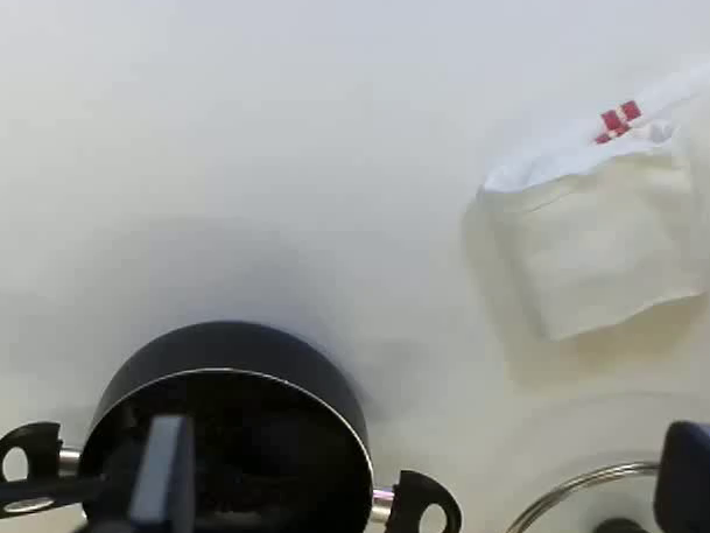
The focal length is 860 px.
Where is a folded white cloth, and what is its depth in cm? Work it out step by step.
Location: (618, 237)
Edge pixels: (597, 114), (674, 301)
Size in pixels = sqrt((674 - 597)^2 + (301 - 114)^2) = 202 px
Actual size: about 16.4 cm
Depth = focal length * actual size / size in pixels = 860 * 16.4 / 202 = 69.8 cm
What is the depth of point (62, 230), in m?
0.700
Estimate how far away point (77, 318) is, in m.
0.741
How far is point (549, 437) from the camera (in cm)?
78.3
